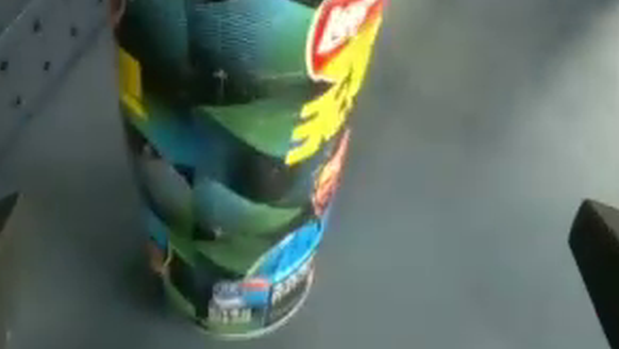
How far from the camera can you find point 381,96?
1.174 ft

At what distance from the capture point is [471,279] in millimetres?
299

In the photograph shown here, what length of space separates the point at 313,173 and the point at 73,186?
154 millimetres

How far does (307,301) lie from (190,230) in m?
0.087

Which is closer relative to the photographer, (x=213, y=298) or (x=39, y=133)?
(x=213, y=298)

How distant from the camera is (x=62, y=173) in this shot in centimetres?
31.4

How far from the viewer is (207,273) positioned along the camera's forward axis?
234 mm

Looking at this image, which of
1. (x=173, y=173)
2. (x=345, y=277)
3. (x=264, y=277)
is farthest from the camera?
(x=345, y=277)

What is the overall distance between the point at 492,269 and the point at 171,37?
19.7 centimetres

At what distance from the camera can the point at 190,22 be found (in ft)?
0.490

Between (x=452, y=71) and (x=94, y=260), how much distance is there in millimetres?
203

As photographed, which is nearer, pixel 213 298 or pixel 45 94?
pixel 213 298

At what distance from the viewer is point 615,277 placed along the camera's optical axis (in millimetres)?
117

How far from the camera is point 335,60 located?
6.52 inches

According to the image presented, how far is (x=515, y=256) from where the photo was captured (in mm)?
308

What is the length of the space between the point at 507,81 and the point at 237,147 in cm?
22.7

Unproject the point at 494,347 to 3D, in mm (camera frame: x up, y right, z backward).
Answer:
(-70, 74, -282)

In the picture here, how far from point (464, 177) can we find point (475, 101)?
0.160ft

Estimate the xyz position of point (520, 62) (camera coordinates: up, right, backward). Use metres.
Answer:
(0.056, 0.108, -0.378)

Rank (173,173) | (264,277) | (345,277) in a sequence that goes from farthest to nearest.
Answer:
1. (345,277)
2. (264,277)
3. (173,173)

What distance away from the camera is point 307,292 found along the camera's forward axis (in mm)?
290

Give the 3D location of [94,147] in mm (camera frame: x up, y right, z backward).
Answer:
(12, -101, -325)
